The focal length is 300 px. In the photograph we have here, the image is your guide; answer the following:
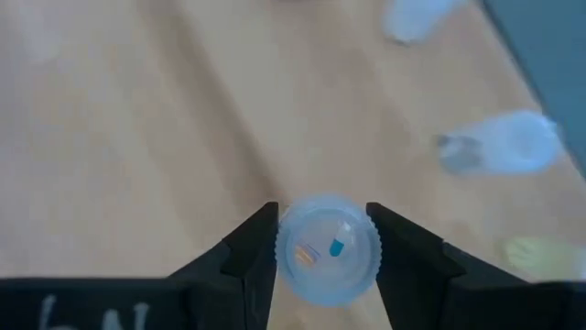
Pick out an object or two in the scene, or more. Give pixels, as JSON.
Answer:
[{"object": "small clear medicine bottle", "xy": [327, 247]}]

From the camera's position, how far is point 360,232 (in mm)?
89

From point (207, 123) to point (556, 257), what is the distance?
0.271m

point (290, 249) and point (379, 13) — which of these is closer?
point (290, 249)

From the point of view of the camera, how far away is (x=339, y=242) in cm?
9.0

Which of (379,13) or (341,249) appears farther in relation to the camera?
(379,13)

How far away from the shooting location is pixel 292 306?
0.244m

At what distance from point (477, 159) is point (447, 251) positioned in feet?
0.443

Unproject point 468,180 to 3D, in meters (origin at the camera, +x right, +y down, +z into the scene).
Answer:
(0.125, 0.013, 0.205)

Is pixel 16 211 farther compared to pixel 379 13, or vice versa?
pixel 16 211

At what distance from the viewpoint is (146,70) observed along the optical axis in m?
0.251

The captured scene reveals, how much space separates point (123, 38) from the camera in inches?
9.94

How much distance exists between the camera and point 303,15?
0.211 m

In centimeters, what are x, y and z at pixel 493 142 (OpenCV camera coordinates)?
(10.9, -1.0, 15.6)

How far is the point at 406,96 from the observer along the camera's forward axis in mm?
208

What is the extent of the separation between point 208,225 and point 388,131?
16.1 centimetres

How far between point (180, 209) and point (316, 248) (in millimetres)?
185

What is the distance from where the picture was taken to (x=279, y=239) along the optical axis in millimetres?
90
